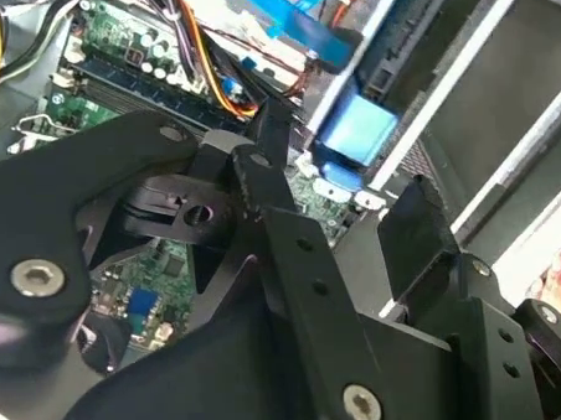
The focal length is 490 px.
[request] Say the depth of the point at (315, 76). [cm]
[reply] 27cm
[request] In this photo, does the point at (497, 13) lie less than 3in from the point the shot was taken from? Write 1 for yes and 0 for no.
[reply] 0
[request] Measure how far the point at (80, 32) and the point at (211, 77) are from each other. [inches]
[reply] 4in
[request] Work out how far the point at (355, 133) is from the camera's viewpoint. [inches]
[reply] 8in
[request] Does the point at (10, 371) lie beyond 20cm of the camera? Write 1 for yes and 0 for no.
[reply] 0
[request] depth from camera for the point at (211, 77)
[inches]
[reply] 12in
